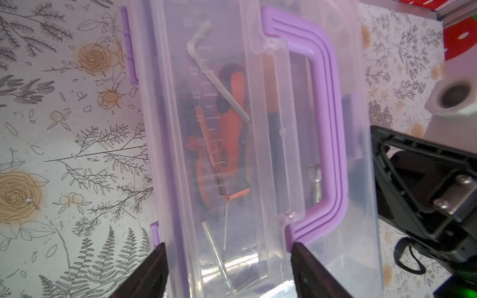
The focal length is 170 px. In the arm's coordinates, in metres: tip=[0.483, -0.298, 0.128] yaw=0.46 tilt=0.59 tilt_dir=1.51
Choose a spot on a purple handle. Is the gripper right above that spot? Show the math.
Purple handle: at (307, 37)
Spot straight below the gripper: (199, 204)
Error right in the picture ≈ 0.039 m
Error up in the picture ≈ 0.113 m
Picture right, in the arm's axes = (cos(yaw), sin(yaw)) = (cos(0.46), sin(0.46)) = (0.896, 0.444)
Picture up, in the arm's axes = (-sin(yaw), cos(yaw)) = (-0.444, 0.896)
Move = error right · picture right + error up · picture up = 0.039 · (0.896, 0.444) + 0.113 · (-0.444, 0.896) = (-0.015, 0.119) m
New position = tip + move = (0.483, -0.298) + (-0.015, 0.119) = (0.468, -0.179) m
Length of the move = √((-0.015)² + 0.119²) = 0.120 m
Lined up (within 0.02 m)? 0.120 ≥ 0.02, so no
